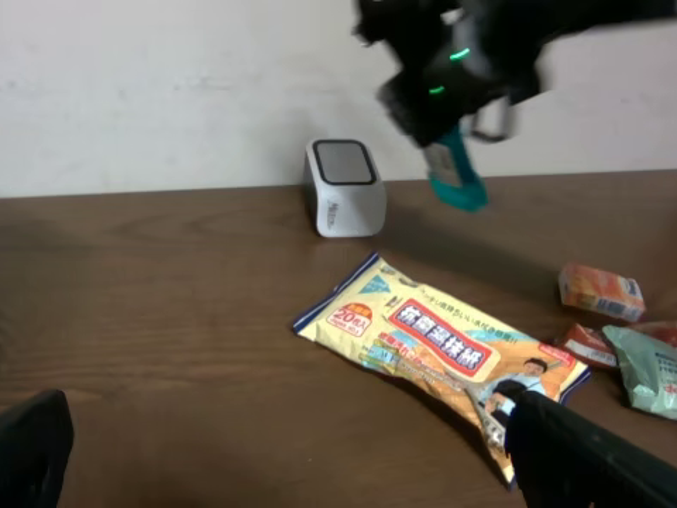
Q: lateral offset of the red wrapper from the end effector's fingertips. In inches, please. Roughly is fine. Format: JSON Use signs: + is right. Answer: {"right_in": 11}
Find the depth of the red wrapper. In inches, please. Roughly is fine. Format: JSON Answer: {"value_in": 16}
